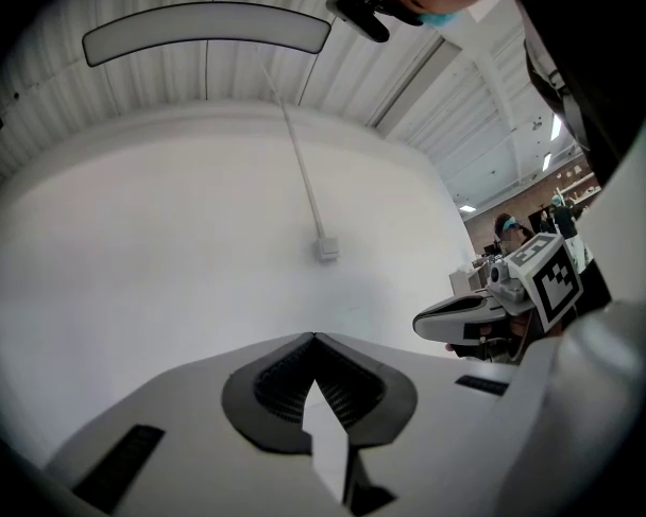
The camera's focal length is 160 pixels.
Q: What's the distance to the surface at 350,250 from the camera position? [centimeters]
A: Roughly 73.9 cm.
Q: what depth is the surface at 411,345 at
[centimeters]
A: It's 74.3 cm away.
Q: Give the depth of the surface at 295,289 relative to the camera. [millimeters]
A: Maybe 589 mm.
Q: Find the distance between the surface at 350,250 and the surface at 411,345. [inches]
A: Looks like 24.2 in.
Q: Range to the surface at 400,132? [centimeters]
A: I'd say 124.3 cm.
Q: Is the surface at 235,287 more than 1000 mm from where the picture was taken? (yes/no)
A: No.
